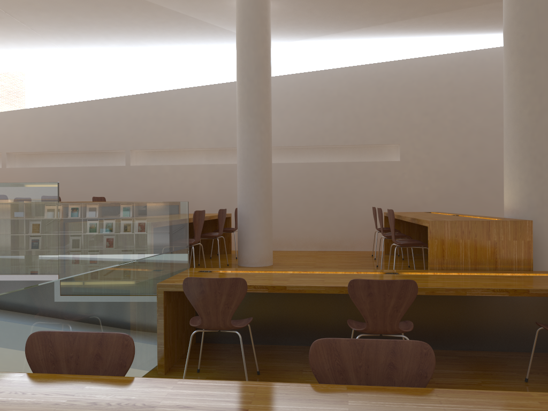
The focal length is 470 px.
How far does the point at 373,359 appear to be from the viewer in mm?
1501

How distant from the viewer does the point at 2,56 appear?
7.97 m

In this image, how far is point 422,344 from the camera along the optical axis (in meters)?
1.48

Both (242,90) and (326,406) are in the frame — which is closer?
(326,406)

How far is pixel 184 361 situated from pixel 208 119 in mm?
4917

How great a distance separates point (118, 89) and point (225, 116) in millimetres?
1923

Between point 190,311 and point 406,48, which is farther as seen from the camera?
point 406,48

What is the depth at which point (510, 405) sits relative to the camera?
1224 millimetres

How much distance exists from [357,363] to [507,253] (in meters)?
2.59

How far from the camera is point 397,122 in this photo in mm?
7262

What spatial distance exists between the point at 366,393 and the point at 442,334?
2565 millimetres

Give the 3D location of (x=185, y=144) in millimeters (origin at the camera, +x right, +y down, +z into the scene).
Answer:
(-1430, -989, 7660)

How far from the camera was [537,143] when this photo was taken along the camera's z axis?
157 inches

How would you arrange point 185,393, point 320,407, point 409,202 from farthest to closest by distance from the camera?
1. point 409,202
2. point 185,393
3. point 320,407

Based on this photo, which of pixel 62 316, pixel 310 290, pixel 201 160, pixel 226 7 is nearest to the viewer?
pixel 62 316

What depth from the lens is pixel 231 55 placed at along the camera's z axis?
25.2 ft

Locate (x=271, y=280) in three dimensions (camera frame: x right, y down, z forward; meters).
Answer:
(-0.02, 0.51, 3.21)

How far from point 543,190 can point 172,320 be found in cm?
318

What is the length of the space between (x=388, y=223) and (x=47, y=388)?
5889mm

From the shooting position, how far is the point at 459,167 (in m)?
7.15

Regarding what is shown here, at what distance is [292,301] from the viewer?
3.75 meters

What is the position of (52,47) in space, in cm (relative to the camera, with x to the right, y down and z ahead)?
(-353, -252, 758)

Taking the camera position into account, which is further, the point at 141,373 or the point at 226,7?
the point at 226,7
